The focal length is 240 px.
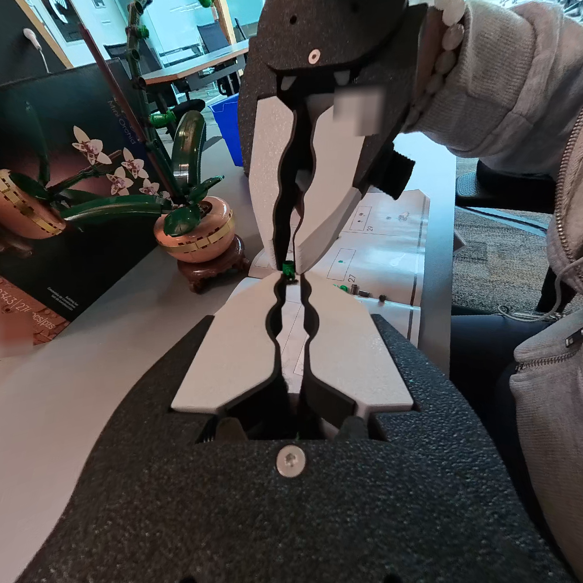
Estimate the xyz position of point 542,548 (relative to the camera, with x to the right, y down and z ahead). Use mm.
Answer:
(43, 44, 42)

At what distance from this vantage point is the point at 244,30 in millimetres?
4325

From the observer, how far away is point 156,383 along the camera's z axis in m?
0.070

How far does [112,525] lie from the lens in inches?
1.65

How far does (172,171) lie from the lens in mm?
241

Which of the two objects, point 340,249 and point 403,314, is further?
point 340,249

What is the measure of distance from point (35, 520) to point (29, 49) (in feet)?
1.594

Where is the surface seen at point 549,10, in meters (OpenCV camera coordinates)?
(0.163, -0.178, 0.155)

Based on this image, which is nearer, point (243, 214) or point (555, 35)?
point (555, 35)

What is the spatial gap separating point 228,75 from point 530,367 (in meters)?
3.550

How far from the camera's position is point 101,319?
0.891ft

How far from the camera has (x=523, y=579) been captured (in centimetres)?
3.6

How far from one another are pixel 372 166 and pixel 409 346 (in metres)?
0.083

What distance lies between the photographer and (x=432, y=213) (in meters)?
0.293

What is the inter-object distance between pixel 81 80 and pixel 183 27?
19.311 feet

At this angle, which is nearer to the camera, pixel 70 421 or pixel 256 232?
pixel 70 421

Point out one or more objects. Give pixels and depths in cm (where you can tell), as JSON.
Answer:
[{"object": "pink pot", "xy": [202, 233], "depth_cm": 22.7}, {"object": "small green brick connector", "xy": [288, 268]}, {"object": "open instruction booklet", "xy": [388, 252], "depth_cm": 26.0}]

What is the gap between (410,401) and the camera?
0.211 ft
